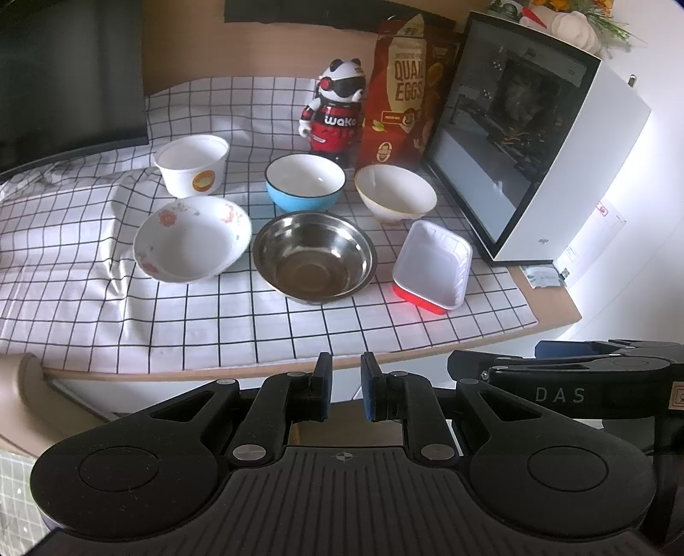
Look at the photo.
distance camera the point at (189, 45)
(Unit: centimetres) About 47.2 cm.
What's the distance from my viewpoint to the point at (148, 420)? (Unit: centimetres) About 6.3 cm.
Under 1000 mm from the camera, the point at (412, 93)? Yes.
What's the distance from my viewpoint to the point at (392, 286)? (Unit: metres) About 0.480 m.
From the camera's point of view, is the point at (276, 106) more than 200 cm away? No.
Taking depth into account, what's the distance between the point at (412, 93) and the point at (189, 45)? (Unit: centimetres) About 48.0 cm.
